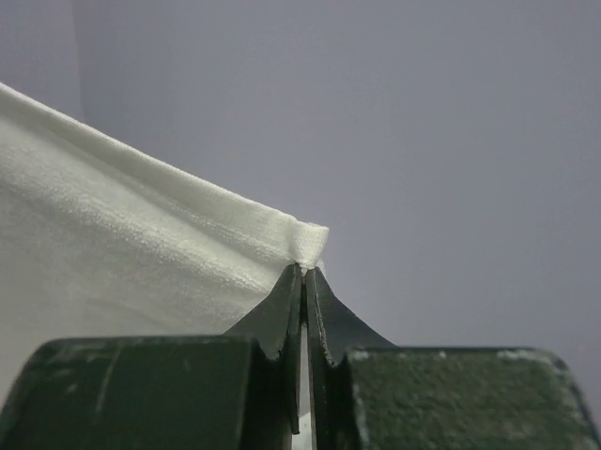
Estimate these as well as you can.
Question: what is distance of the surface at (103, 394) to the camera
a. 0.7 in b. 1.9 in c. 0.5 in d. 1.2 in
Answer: d

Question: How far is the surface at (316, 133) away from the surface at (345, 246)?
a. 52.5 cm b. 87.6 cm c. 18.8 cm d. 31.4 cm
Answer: c

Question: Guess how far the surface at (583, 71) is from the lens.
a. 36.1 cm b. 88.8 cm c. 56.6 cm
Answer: a

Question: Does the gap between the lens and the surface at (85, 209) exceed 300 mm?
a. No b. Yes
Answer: a

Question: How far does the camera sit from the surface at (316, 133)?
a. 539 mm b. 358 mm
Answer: a

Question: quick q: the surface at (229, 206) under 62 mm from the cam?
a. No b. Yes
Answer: a

